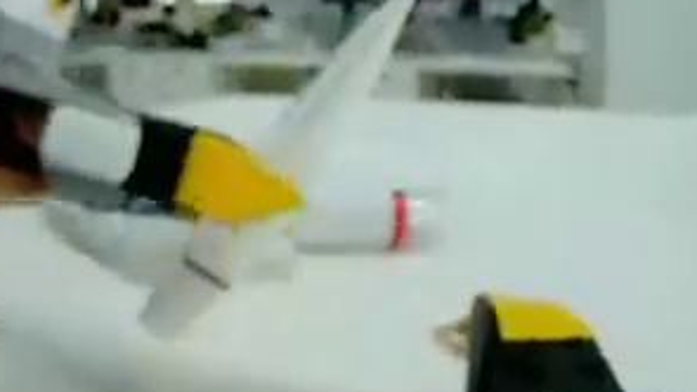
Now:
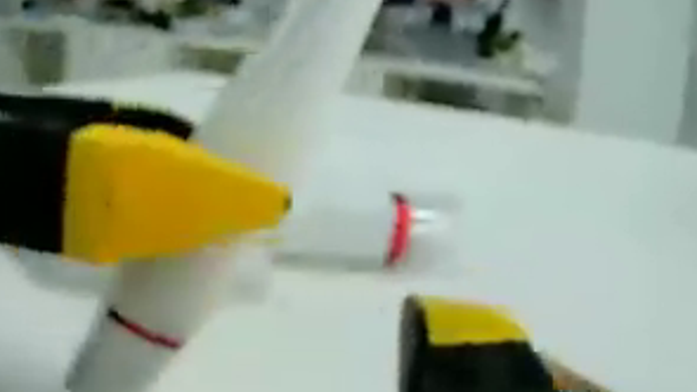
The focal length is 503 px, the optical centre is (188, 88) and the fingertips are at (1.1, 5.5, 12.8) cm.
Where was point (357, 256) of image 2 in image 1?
[368, 243]
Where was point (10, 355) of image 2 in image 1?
[77, 322]
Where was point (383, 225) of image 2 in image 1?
[386, 218]
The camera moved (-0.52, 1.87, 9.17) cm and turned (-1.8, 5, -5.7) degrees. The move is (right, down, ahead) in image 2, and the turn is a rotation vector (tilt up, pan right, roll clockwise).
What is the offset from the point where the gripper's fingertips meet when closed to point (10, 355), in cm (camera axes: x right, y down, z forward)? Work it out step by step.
In image 1: (77, 322)
Lens distortion: too large to triangulate
Depth by eye ≈ 17.0 cm
Right of the camera ≈ -7.0 cm
Down from the camera ≈ 10.6 cm
Offset = (right, down, depth) - fingertips = (-7.0, 10.6, 17.0) - (1.1, 5.5, 12.8) = (-8.1, 5.1, 4.2) cm
Would the fingertips close on that exact spot? no
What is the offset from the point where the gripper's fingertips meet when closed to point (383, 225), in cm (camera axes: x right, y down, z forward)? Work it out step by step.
In image 1: (386, 218)
Lens distortion: significant, but it mostly cancels in the depth
Without the rotation = (386, 218) rotated by (1.8, -5, 5.7) degrees = (323, 214)
Shift in x = 323 - 383 = -60 px
Pixels from centre = 323 - 188 = 135 px
Depth = (focal length * move right - pixels from centre * move ahead) / shift = (503 * (-0.52) - 135 * 9.17) / (-60) = (-261.56 - 1237.95) / (-60) = -1499.51 / (-60) = 25.0 cm
Right of the camera ≈ 10.6 cm
Down from the camera ≈ 7.4 cm
Offset = (right, down, depth) - fingertips = (10.6, 7.4, 25.0) - (1.1, 5.5, 12.8) = (9.5, 1.9, 12.2) cm
Would the fingertips close on that exact spot? no
